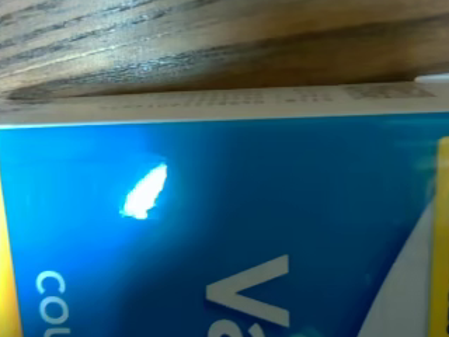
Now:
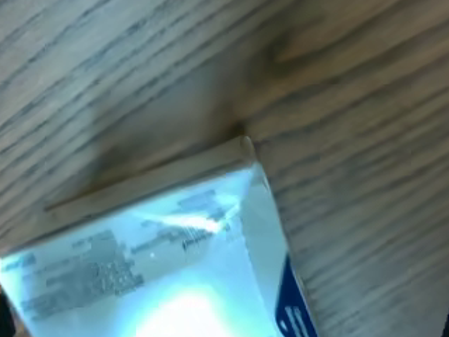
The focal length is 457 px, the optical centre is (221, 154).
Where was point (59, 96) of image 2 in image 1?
out of view
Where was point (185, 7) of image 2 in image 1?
out of view
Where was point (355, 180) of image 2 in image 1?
out of view
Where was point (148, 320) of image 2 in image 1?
out of view
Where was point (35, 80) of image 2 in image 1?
out of view
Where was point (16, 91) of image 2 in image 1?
out of view
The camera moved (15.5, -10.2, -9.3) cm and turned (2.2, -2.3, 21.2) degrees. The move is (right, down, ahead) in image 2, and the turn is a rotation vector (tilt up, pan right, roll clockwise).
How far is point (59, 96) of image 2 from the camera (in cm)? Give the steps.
Match in image 1: out of view, so can't triangulate
Estimated depth ≈ 15.1 cm
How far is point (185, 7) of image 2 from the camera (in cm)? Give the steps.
Match in image 1: out of view, so can't triangulate
Estimated depth ≈ 14.5 cm
